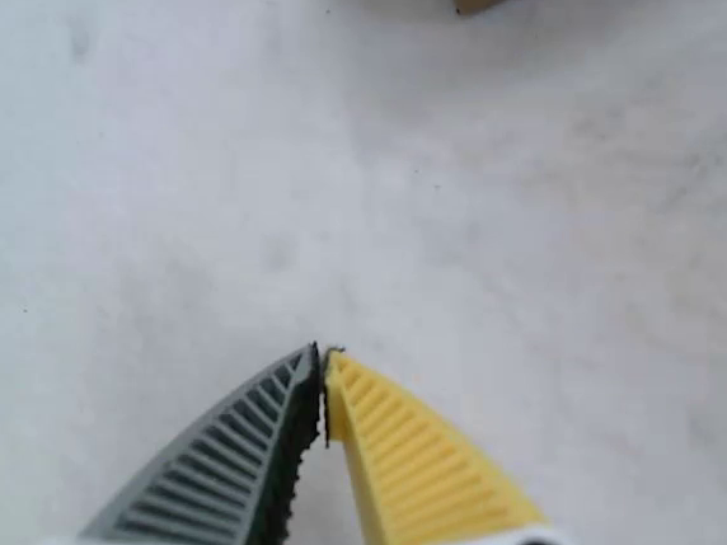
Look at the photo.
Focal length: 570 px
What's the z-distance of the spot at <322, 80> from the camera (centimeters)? 19.6 centimeters
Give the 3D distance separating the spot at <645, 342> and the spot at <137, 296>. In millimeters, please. 159 millimeters
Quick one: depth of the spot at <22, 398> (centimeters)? 21.1 centimeters
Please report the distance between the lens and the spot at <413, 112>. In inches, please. 7.1 inches
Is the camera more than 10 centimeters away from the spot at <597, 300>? Yes
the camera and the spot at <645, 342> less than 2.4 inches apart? No
